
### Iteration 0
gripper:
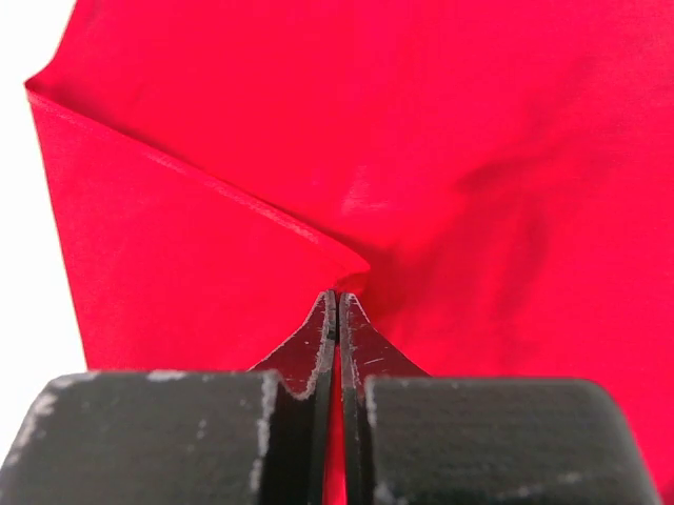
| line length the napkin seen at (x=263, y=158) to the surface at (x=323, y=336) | 0.14 meters |
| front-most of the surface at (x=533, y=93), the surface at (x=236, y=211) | the surface at (x=533, y=93) |

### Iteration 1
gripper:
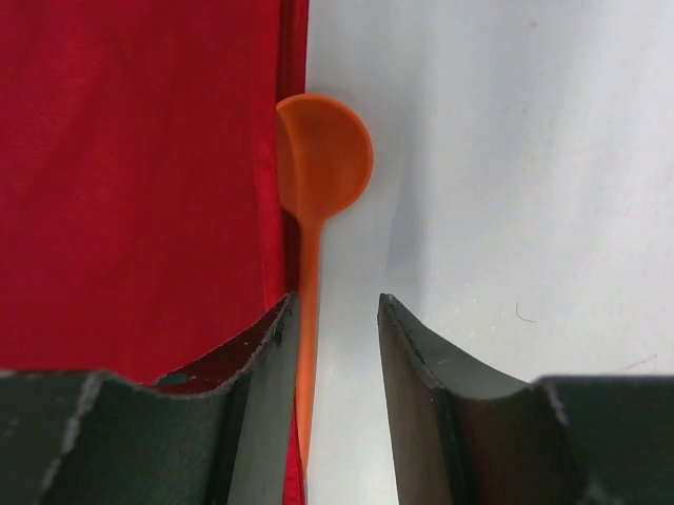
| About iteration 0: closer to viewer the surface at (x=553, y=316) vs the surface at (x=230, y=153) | the surface at (x=553, y=316) |
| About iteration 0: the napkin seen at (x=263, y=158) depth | 0.22 meters |

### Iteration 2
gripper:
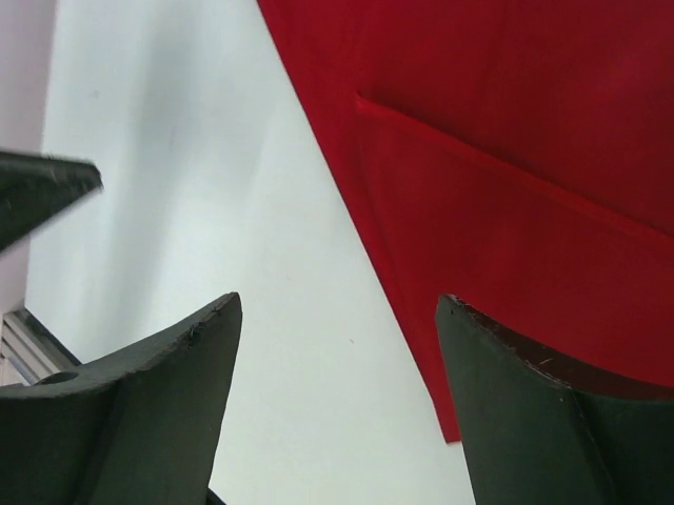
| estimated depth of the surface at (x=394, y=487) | 0.30 meters |
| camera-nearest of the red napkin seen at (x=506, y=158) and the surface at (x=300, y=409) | the red napkin seen at (x=506, y=158) |
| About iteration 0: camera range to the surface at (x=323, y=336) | 0.10 meters |
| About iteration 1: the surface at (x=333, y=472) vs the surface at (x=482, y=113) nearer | the surface at (x=482, y=113) |
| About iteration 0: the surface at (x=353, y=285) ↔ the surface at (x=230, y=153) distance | 0.10 meters |
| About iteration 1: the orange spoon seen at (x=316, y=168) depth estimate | 0.15 meters |
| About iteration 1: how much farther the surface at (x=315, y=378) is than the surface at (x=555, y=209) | 0.03 meters |
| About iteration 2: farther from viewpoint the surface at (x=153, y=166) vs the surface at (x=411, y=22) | the surface at (x=153, y=166) |
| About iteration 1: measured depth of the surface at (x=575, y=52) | 0.13 meters |
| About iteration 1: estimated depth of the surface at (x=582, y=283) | 0.15 meters |
